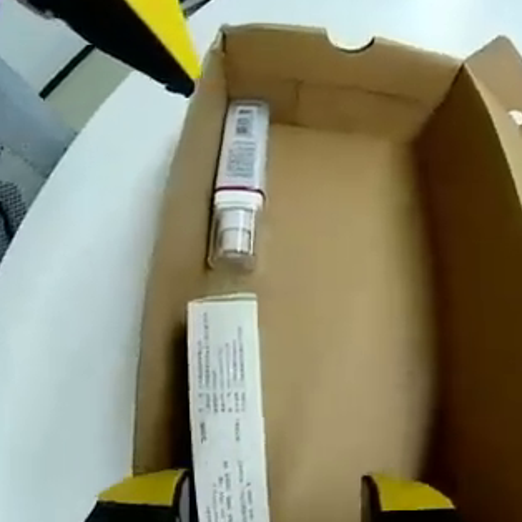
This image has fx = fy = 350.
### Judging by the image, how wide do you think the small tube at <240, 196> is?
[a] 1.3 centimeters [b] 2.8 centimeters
b

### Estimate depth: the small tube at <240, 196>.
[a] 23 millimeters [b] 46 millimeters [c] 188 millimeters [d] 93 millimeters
c

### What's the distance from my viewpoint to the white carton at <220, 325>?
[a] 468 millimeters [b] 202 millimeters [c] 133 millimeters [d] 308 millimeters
c

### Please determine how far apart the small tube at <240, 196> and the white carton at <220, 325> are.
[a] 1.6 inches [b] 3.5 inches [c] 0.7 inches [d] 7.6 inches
b

